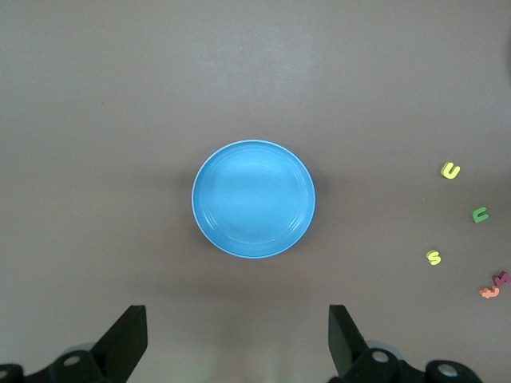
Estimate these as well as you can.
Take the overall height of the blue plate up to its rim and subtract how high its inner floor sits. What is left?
2 centimeters.
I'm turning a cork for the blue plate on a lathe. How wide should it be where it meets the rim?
19 centimeters.
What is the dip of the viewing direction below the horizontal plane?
76°.
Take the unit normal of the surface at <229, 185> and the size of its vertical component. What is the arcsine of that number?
89°.
